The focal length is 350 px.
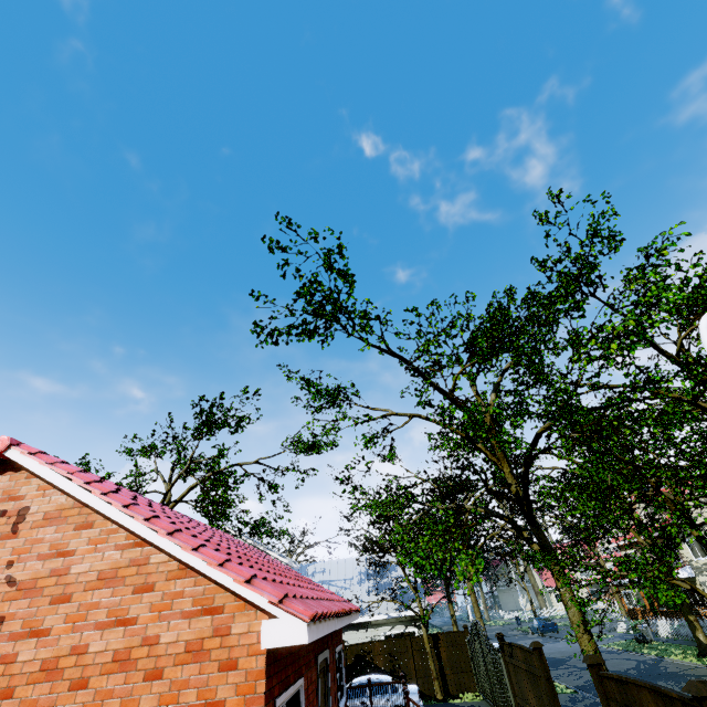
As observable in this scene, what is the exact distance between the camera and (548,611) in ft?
180

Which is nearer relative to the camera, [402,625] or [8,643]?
[8,643]

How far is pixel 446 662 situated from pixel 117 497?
62.7 ft

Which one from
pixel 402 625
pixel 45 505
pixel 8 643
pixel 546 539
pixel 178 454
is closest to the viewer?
pixel 8 643

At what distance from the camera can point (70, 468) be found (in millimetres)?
6297

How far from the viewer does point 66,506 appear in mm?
6082

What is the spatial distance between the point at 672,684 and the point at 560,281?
18.1 metres

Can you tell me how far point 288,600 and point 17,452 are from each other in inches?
223

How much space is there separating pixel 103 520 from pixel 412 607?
64.4 ft

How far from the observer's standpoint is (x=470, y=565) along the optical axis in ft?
37.1

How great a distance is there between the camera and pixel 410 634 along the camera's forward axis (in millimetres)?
19531

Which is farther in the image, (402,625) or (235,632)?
(402,625)

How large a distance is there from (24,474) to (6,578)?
5.65 feet

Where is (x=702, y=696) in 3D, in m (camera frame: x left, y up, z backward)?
(-4.35, -4.28, -4.41)

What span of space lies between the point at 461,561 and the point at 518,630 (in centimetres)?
4336

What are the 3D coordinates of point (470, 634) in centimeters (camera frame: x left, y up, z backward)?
(-552, -1332, -1675)

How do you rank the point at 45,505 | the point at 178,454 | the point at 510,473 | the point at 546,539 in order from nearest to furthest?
the point at 45,505 → the point at 546,539 → the point at 510,473 → the point at 178,454

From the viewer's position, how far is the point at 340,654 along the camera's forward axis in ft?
38.5

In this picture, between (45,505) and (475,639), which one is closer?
(45,505)

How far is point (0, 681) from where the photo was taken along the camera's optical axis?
15.7 feet

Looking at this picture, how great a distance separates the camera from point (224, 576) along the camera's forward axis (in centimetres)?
504

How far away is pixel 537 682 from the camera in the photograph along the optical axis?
9727 mm

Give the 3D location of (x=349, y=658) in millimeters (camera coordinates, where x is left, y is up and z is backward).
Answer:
(193, -15283, -17688)
